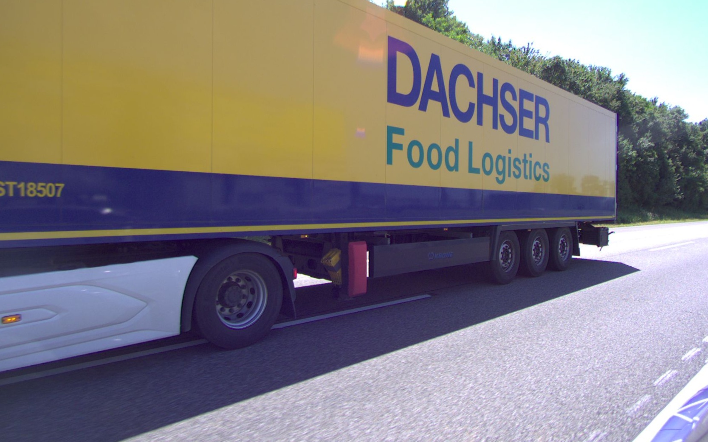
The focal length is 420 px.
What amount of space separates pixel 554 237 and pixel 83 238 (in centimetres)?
922

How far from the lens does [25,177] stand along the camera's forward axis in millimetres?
3136

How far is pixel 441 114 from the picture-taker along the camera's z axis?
252 inches

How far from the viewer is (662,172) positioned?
50.2 meters

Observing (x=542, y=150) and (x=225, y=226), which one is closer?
(x=225, y=226)

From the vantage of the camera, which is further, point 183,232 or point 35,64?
point 183,232

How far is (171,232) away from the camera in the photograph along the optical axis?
3748 mm

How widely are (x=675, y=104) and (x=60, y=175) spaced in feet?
258

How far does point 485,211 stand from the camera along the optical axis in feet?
23.7

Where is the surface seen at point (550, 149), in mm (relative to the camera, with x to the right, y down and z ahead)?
(4126, -1463, 8875)

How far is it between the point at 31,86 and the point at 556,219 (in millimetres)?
9164

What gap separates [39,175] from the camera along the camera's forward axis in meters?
3.18

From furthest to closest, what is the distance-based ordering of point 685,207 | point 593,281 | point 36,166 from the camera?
1. point 685,207
2. point 593,281
3. point 36,166

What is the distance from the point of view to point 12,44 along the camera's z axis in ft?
10.00

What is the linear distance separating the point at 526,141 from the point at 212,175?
638 centimetres

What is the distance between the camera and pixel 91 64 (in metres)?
3.35

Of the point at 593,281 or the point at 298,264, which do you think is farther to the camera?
the point at 593,281

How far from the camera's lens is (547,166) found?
29.0 ft

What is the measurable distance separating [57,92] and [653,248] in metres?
17.2

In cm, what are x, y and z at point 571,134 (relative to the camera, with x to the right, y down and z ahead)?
(492, -189, 956)

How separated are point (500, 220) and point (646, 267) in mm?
5288

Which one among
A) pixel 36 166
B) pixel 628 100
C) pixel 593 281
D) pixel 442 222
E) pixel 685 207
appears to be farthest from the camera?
pixel 685 207

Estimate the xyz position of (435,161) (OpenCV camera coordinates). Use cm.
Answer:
(123, -86, 633)
